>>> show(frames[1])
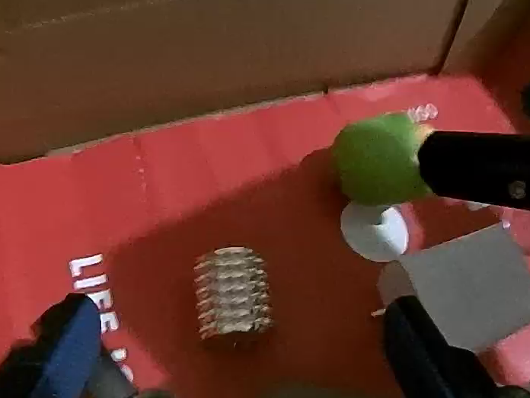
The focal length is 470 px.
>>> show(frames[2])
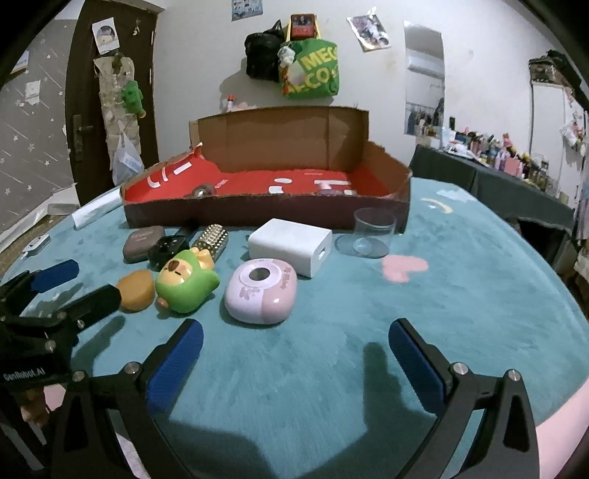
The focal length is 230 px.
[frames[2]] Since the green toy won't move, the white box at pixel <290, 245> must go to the left in the image to meet it.
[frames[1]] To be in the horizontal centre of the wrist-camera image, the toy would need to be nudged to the left.
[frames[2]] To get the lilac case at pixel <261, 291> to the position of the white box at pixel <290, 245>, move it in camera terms 16 mm right, 29 mm up and 42 mm forward.
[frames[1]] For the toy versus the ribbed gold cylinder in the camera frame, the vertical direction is up.
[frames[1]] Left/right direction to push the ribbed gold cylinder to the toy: right.
